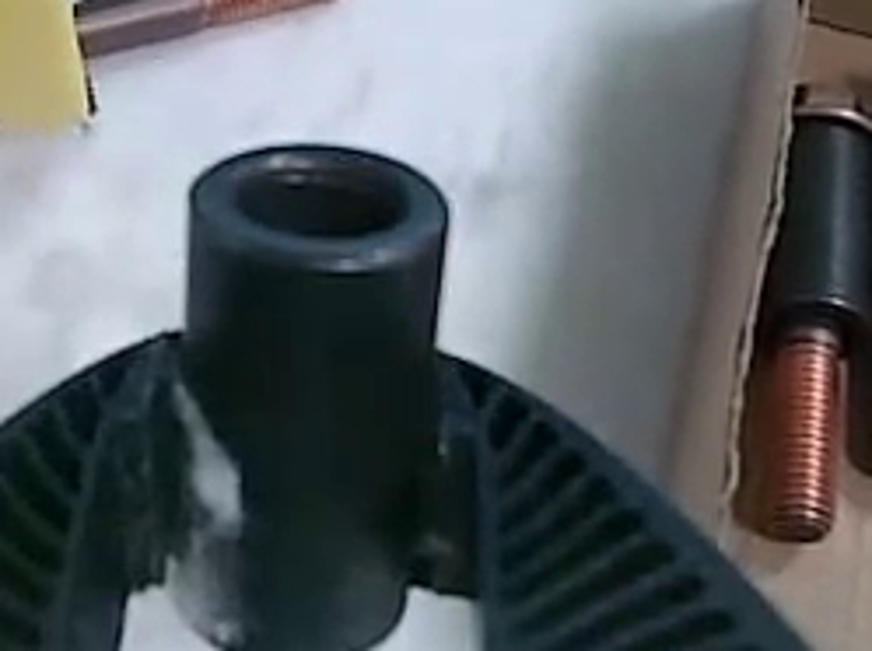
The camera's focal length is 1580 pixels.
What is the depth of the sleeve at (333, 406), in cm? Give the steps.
Physical size ~ 1.9 cm
Edge pixels: (189, 402), (437, 409)
Size in the image = sqrt((437 - 189)**2 + (409 - 402)**2) = 248 px
Distance = focal length * physical size / size in the image = 1580 * 1.9 / 248 = 12.1 cm
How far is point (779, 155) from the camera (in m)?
0.20
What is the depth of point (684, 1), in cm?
28.6
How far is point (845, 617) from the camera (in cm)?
21.3
